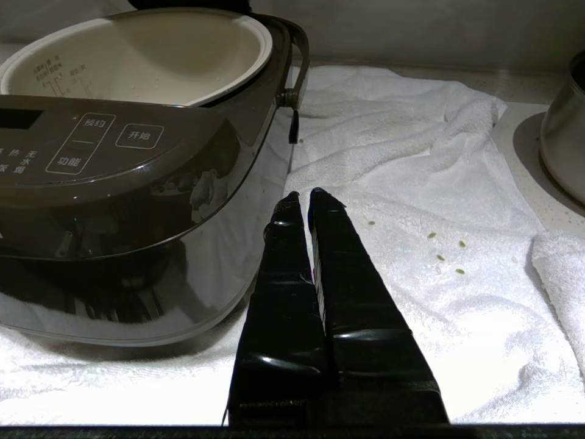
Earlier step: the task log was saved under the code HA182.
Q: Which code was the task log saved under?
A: HA182
Q: At what distance from the camera does the point at (110, 378) appear, in millimeters? Just the number.
A: 317
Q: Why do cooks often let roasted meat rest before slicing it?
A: Resting helps the meat keep more of its juices when it is cut.
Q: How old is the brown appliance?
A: Can't tell from the photo
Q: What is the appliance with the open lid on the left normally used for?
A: Cooking rice
Q: Please report the distance between the lens and the cooker at (70, 182). Measure in millimeters. Just the number.
A: 159
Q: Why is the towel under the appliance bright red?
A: It isn't red; it's white
